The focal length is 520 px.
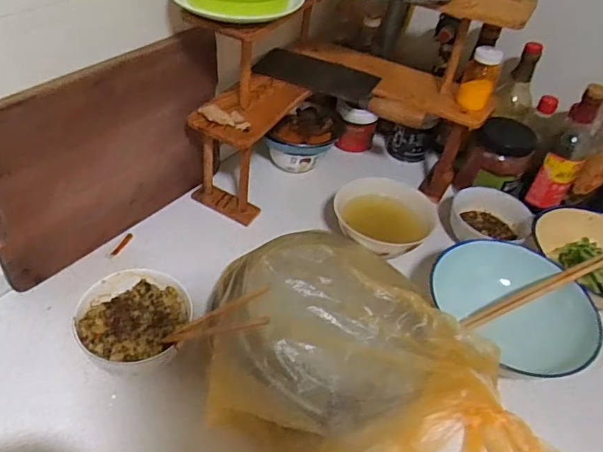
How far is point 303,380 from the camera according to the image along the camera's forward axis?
1.808 ft

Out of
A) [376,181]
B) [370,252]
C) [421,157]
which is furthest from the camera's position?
[421,157]

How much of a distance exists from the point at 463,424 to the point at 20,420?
1.640ft

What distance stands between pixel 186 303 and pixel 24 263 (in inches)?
9.11

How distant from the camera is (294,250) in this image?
66.4 centimetres

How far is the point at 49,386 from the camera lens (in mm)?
613

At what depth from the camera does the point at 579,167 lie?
2.740 ft

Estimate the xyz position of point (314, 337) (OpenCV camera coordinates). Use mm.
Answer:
(13, 124, 592)

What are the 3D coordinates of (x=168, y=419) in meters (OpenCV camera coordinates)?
(-0.153, 0.221, 0.599)

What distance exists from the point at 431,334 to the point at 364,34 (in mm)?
554

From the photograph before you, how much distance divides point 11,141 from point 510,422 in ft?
2.077

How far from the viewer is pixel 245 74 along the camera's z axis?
0.715 m

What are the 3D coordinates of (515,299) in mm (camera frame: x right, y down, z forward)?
(273, 93, 700)

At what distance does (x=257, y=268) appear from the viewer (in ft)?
2.079

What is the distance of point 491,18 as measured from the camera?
0.688 m

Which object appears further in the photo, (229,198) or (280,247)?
(229,198)

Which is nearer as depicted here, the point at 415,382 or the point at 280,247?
the point at 415,382

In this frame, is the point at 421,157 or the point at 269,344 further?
the point at 421,157

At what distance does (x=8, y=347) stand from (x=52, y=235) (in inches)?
6.01

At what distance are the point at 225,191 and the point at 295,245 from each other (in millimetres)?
250

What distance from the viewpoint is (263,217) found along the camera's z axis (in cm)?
84.3

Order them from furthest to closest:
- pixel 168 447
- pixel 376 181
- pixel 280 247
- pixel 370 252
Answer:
pixel 376 181
pixel 370 252
pixel 280 247
pixel 168 447

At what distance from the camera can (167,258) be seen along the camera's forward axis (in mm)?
773
